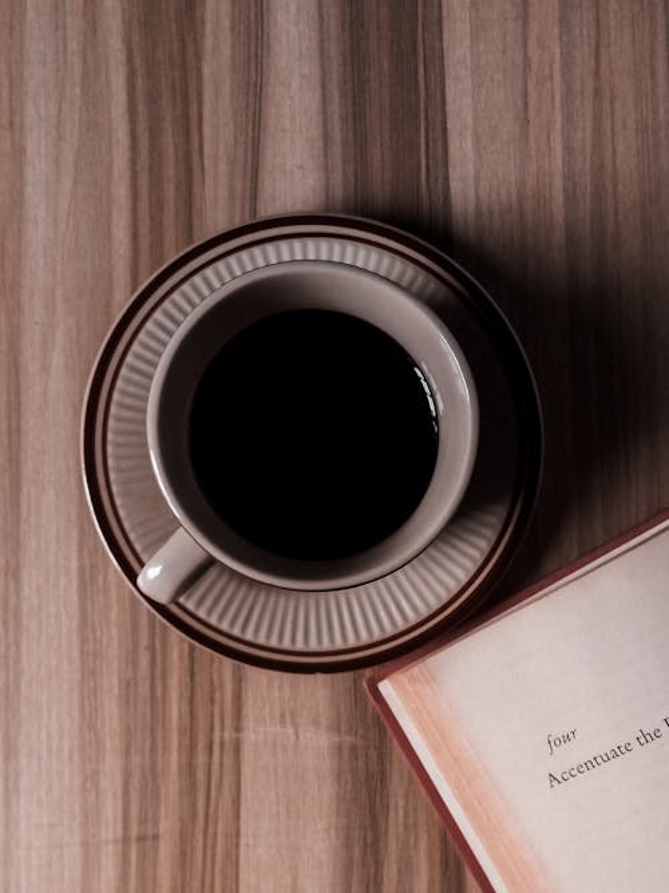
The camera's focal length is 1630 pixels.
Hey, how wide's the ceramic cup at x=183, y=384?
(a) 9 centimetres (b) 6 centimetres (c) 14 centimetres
a
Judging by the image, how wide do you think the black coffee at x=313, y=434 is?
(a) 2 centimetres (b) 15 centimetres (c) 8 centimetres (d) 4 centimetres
c
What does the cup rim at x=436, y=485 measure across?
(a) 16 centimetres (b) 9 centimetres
b
